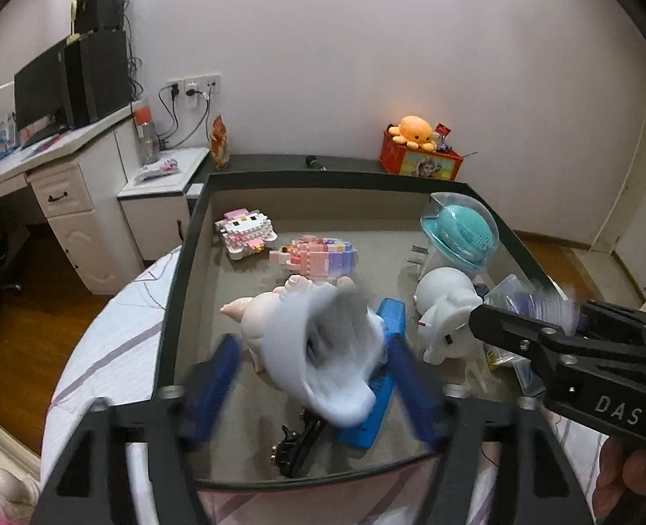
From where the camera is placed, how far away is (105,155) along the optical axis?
0.67m

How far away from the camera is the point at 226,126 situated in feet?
3.35

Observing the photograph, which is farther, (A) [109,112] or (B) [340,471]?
(A) [109,112]

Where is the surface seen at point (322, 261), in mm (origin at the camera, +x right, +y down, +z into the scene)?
(0, 0, 176)

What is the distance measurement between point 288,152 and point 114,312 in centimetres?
112.9

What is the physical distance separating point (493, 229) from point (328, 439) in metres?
0.19

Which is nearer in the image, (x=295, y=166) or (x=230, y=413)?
(x=230, y=413)

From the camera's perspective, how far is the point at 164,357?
0.337 ft

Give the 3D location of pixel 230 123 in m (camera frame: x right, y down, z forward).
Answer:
(-0.397, -0.611, 1.013)

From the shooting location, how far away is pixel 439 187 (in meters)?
0.27

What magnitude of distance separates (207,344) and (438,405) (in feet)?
0.47

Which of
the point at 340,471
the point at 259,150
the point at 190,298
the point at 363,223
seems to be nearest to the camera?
the point at 340,471

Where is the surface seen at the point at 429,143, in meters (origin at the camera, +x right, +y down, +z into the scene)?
(0.439, -0.483, 0.963)

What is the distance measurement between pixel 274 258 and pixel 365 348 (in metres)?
0.10

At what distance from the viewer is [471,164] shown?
4.105ft

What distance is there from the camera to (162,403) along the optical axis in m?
0.06

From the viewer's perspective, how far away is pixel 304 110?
102.4 cm

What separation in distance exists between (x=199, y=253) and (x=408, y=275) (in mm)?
173

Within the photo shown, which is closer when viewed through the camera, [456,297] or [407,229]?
[456,297]

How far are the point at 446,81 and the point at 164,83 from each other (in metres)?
1.25

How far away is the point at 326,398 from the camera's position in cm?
9.4

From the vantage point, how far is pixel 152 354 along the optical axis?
15.1cm

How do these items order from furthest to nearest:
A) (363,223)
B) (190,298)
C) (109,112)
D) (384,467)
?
(109,112)
(363,223)
(190,298)
(384,467)
